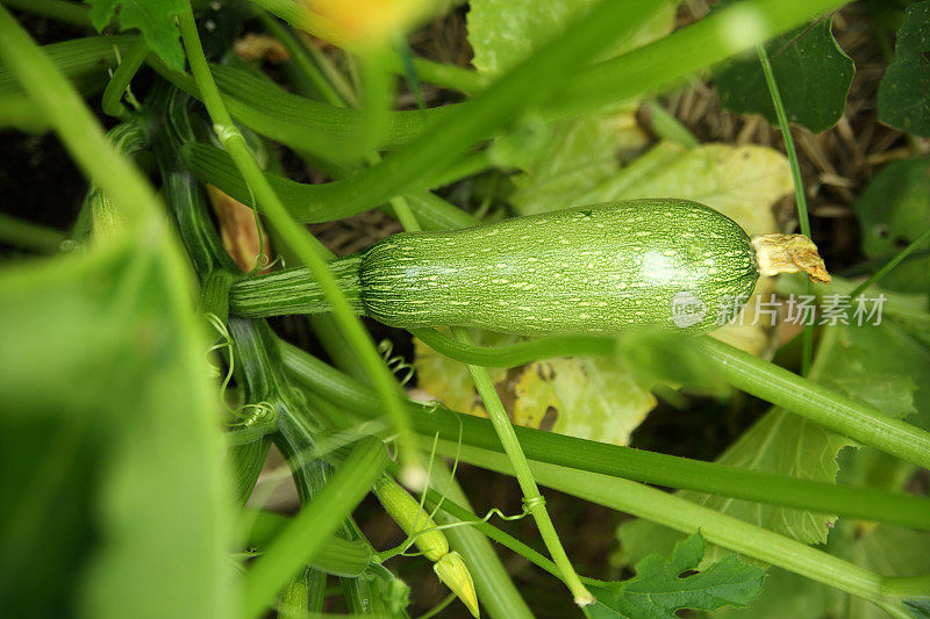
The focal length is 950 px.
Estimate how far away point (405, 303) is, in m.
0.404
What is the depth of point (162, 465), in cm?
23.6
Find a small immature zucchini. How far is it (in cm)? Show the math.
Pixel: (560, 273)
Opposite edges: (230, 301), (816, 259)
Size in the image = sqrt((816 - 230)^2 + (301 - 259)^2) = 588 px
Physical size ≈ 25.0 cm
Depth = focal length * physical size / size in the image = 950 * 25.0 / 588 = 40.4 cm
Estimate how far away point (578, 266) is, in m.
0.398
